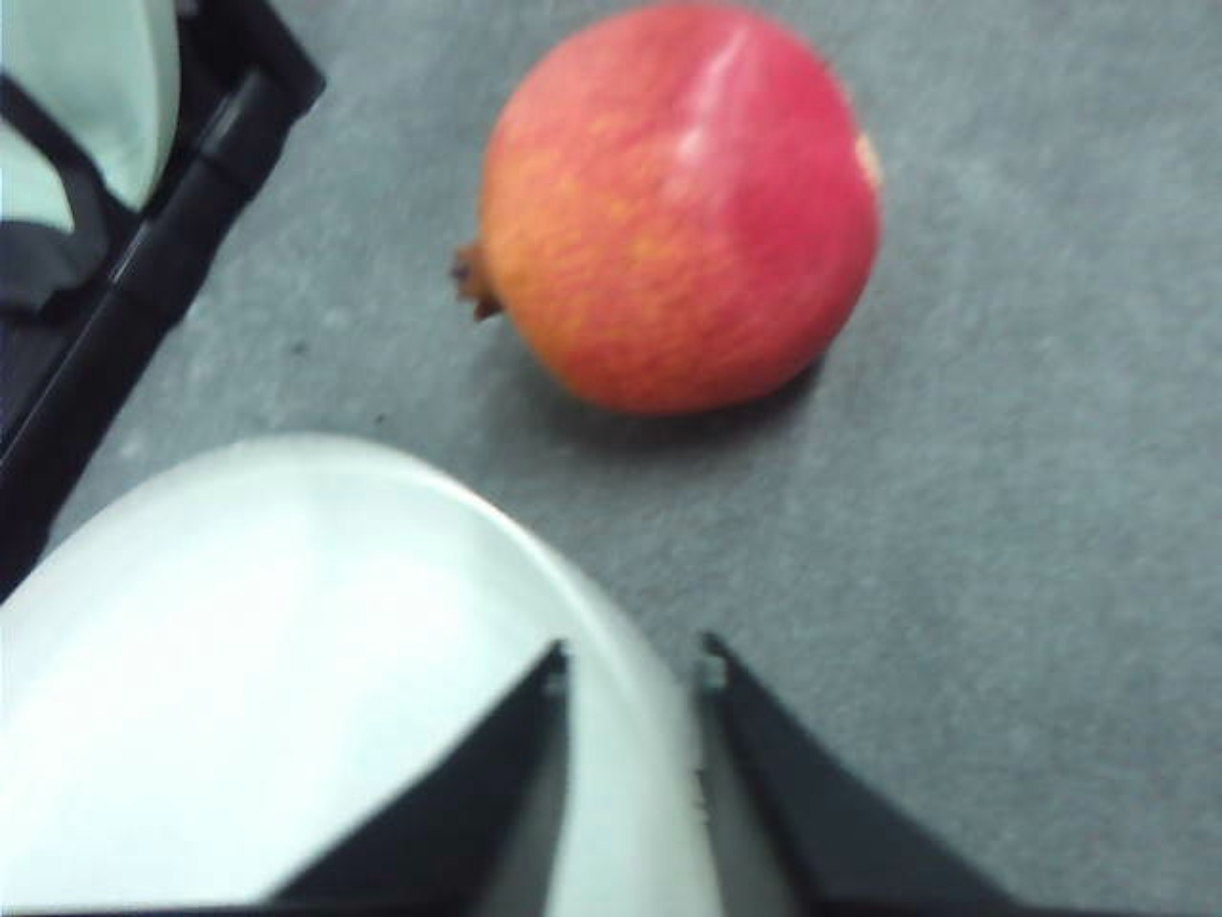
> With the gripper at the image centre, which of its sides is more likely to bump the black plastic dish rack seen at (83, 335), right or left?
Left.
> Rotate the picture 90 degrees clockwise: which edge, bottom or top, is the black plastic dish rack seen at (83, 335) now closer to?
Top.
